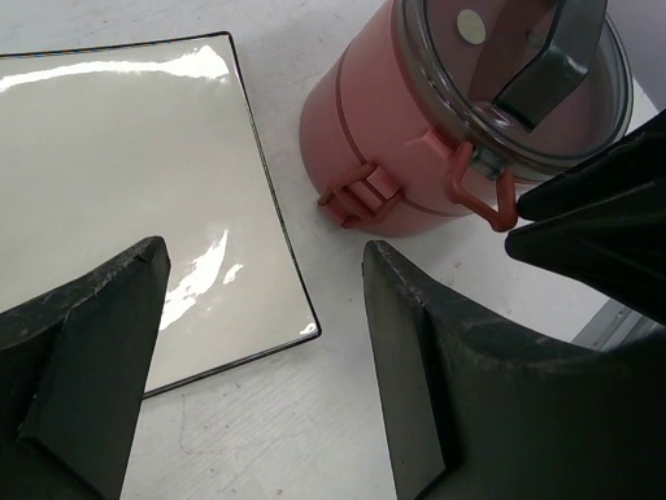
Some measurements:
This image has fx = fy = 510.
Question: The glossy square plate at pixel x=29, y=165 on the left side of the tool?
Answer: Yep.

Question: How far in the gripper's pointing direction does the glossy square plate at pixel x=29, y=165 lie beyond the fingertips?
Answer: About 125 mm.

